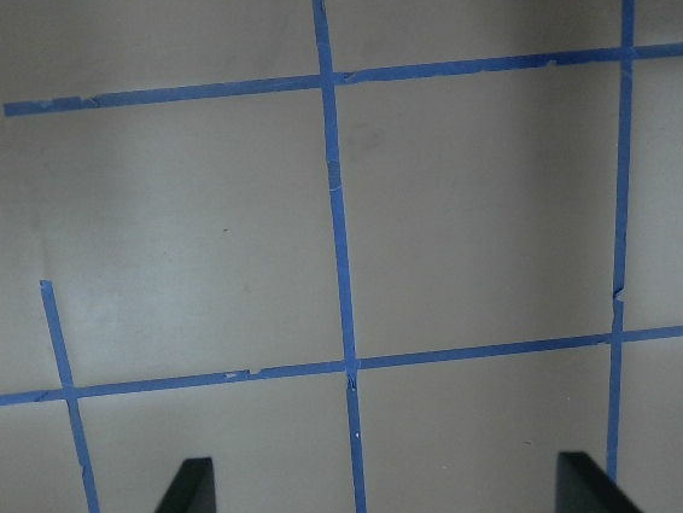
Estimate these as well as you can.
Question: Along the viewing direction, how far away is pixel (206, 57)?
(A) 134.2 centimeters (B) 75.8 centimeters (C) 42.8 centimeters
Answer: C

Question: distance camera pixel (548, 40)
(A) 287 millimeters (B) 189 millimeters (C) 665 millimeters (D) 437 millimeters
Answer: D

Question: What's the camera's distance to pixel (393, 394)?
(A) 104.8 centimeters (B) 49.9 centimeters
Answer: B

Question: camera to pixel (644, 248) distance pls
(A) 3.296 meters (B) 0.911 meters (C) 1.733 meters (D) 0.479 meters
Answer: D

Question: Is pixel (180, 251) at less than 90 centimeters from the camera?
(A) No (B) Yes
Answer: B

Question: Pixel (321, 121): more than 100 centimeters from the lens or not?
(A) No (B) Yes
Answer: A

